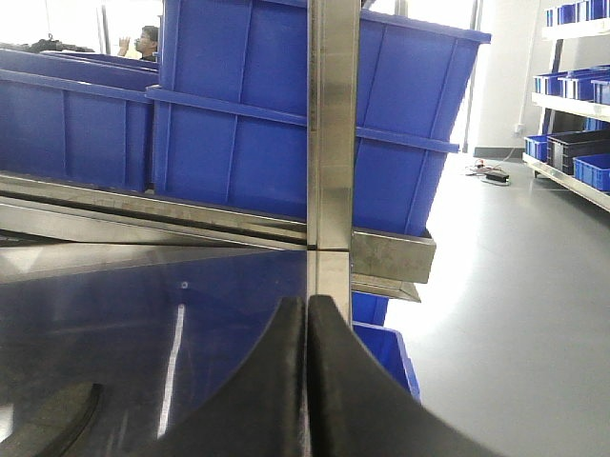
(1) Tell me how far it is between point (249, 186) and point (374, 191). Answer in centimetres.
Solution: 20.2 cm.
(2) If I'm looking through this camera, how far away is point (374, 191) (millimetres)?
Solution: 760 mm.
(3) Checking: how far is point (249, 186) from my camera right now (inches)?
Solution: 29.8 in.
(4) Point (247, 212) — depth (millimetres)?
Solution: 724 mm.
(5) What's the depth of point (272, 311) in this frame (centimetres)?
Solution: 51.2 cm.
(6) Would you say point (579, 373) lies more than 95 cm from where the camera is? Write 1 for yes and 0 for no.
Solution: 1
